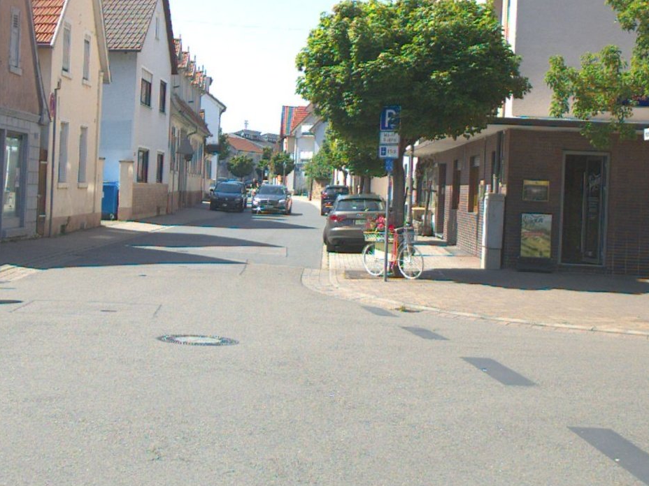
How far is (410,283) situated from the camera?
2021 centimetres

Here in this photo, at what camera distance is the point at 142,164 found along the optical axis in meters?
42.8

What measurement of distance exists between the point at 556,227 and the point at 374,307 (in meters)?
8.00

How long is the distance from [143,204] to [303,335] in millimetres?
31646

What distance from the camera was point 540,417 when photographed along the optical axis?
7858 mm

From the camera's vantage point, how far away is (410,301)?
1756 cm

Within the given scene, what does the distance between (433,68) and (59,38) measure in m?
12.2

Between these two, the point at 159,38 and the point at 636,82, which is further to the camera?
the point at 159,38

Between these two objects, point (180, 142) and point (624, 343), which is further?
point (180, 142)

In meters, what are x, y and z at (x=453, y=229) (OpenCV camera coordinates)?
(3.70, -0.39, 33.05)

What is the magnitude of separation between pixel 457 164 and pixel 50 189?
479 inches

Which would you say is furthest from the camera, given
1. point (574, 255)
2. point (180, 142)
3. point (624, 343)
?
point (180, 142)

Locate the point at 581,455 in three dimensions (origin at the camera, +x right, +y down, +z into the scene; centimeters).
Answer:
(147, 117, 675)

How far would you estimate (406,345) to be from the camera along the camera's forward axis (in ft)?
36.9

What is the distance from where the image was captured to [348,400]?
800 cm

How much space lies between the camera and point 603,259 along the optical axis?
23438 mm

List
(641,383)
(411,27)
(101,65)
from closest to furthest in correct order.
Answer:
(641,383)
(411,27)
(101,65)

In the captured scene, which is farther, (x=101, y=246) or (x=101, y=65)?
(x=101, y=65)

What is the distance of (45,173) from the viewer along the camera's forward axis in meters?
27.3

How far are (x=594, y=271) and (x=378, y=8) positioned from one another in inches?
274

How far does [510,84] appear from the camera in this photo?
20.7 meters

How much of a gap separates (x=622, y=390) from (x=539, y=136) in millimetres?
14573

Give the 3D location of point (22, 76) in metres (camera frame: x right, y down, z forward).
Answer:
(-6.80, -3.57, 24.86)
